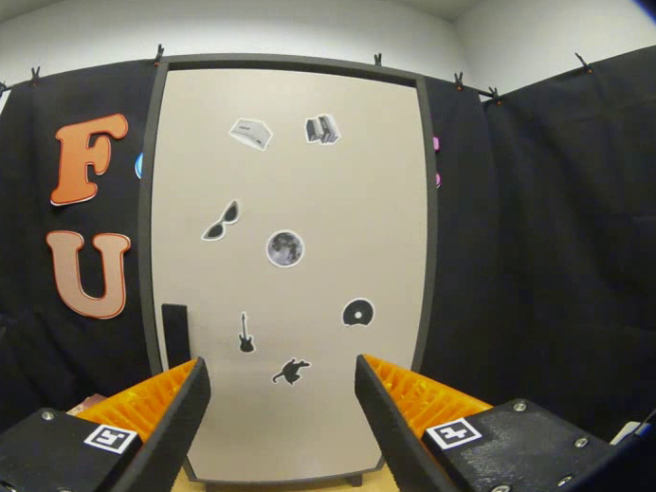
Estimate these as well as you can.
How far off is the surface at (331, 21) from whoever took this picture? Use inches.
It's about 43.0 inches away.

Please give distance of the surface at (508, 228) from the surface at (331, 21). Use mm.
Looks like 1300 millimetres.

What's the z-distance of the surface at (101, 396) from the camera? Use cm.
Roughly 57.8 centimetres.

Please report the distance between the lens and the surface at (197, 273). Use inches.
Around 12.8 inches.

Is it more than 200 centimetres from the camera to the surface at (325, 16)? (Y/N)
N.

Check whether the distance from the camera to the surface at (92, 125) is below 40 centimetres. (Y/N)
N.

